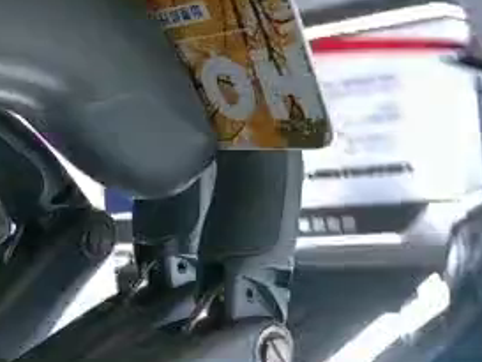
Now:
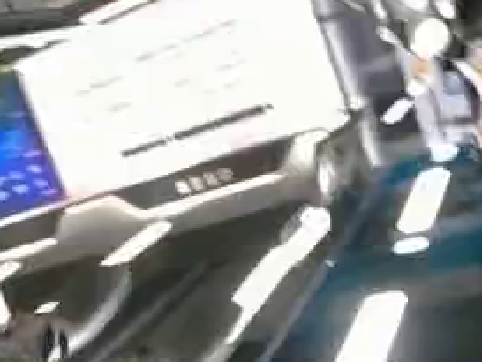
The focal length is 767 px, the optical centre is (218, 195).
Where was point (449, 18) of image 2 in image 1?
out of view
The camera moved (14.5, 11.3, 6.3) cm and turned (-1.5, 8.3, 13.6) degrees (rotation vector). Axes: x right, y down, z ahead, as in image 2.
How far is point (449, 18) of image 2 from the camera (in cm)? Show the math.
Same point in image 1: out of view, so can't triangulate
Estimated depth ≈ 189.9 cm
